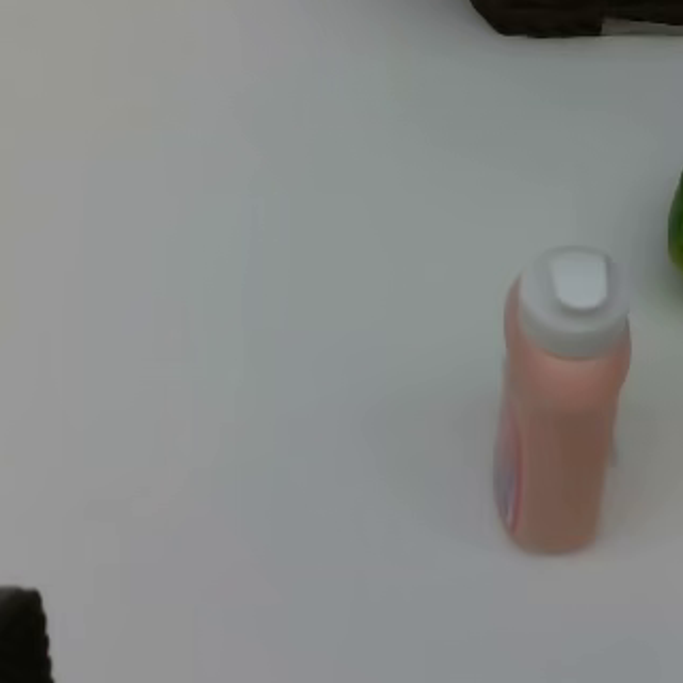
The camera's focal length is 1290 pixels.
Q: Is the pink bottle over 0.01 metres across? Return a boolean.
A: True
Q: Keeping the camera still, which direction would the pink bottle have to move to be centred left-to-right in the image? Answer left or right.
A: Left.
